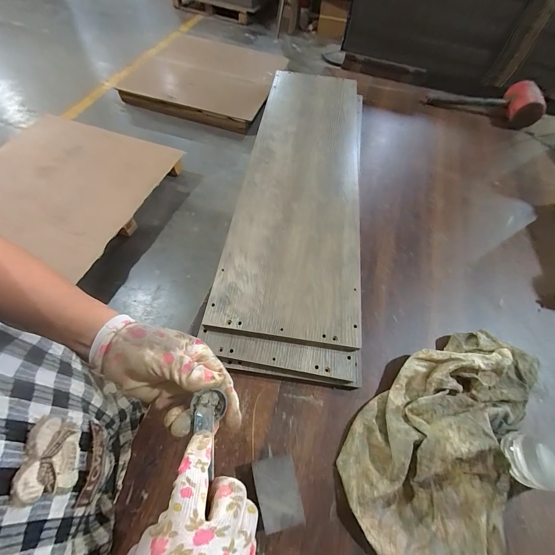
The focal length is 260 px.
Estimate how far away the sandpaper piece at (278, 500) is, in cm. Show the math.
Edges: (268, 457), (284, 530)
Real size ≈ 9.1 cm
Apparent size = √((284 − 268)² + (530 − 457)²) = 75 px
Distance from the camera = focal length × real size / apparent size = 260 × 9.1 / 75 = 31.5 cm
